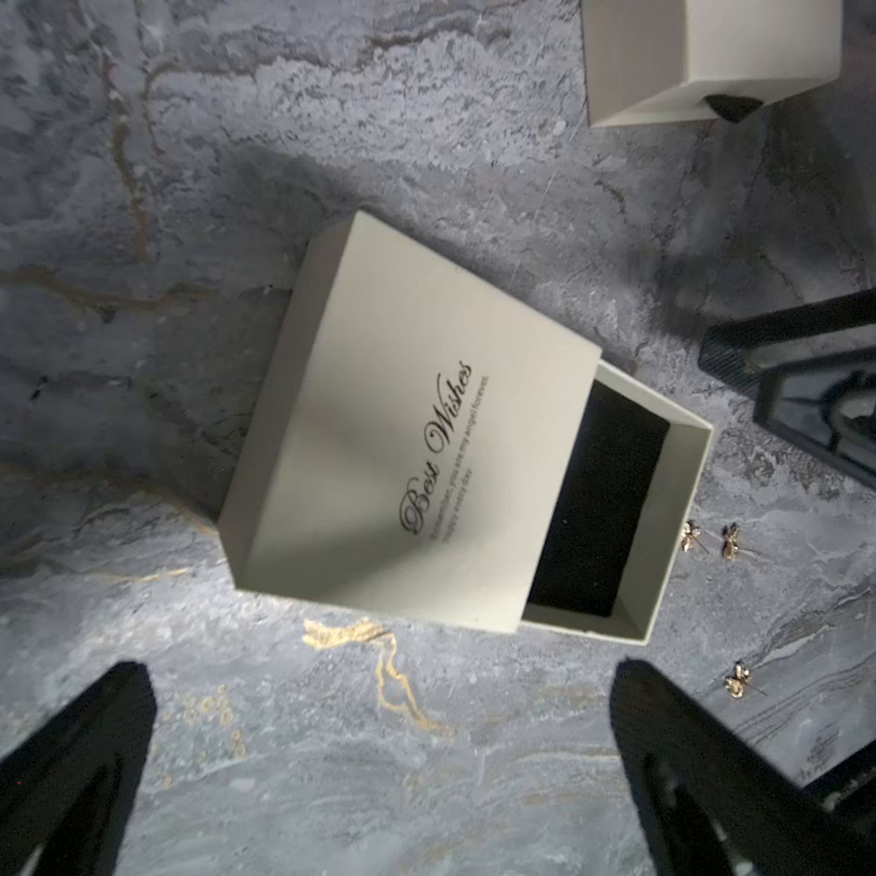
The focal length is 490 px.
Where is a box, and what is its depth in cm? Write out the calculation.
Location: (465, 476)
Endpoints: (420, 618), (523, 304)
Size in the image = sqrt((523 - 420)^2 + (618 - 304)^2) = 330 px
True size ≈ 7.8 cm
Depth = focal length * true size / size in the image = 490 * 7.8 / 330 = 11.6 cm
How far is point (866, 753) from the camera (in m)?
0.333
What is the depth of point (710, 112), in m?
0.182
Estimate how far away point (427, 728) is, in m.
0.172
